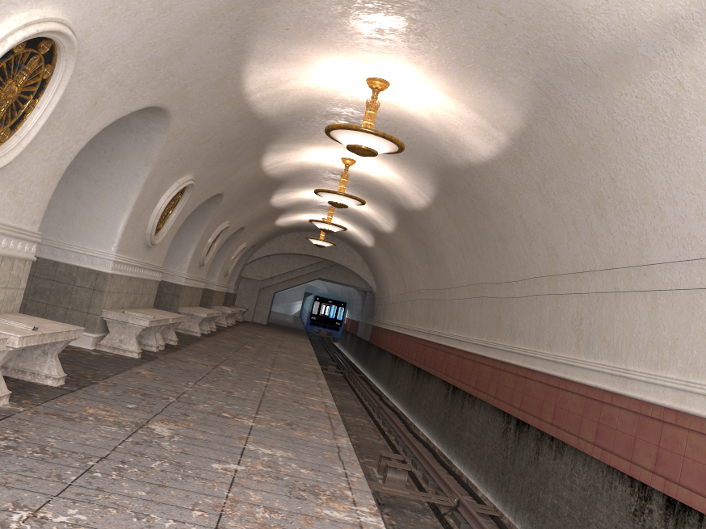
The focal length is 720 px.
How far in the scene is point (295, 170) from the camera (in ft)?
48.5

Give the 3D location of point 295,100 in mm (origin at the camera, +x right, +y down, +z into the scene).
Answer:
(-783, -2227, 9709)

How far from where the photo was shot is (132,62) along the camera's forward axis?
6188mm

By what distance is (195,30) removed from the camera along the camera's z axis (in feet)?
21.0

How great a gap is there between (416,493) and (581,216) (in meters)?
4.23

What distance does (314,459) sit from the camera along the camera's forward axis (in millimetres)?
5494

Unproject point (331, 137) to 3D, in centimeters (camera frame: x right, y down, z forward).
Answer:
(-27, -158, 893)

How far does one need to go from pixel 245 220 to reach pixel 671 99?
1438cm

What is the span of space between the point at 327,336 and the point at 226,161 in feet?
103

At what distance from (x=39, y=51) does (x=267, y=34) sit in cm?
277

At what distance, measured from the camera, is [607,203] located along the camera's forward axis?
23.0 feet

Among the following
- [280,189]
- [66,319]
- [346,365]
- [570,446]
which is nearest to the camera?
[570,446]

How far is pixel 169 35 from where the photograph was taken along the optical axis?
6190 mm

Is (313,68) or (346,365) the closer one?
(313,68)

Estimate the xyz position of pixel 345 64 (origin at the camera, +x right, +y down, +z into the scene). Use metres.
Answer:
(-0.09, -2.34, 8.33)

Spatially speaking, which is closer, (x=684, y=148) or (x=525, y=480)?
(x=684, y=148)

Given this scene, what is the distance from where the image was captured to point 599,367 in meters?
7.39

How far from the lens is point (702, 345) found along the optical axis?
5640mm

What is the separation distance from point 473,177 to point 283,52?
3711 mm

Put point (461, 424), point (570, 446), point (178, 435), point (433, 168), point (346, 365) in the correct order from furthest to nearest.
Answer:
point (346, 365) > point (461, 424) > point (433, 168) > point (570, 446) > point (178, 435)

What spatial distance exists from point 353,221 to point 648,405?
15761 millimetres

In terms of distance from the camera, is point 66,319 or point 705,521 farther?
point 66,319

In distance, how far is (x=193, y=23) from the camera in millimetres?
6233
